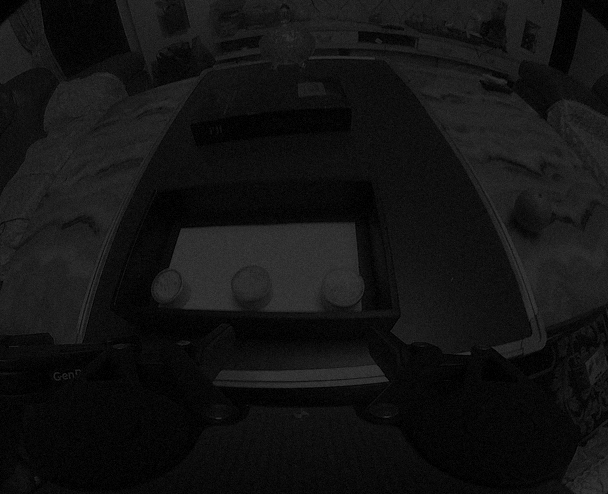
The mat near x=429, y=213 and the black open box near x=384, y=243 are 5 in apart.
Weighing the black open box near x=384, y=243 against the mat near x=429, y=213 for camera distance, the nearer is the black open box.
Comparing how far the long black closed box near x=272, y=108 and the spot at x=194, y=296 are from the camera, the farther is the long black closed box near x=272, y=108.
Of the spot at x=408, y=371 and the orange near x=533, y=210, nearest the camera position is the spot at x=408, y=371.
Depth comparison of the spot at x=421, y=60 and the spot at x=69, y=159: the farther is the spot at x=421, y=60.
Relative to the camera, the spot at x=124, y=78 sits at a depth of 41 in.
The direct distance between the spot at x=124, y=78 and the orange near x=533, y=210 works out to 68 in.
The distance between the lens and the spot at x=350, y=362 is 10 in.
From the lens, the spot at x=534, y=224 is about 12 in away.
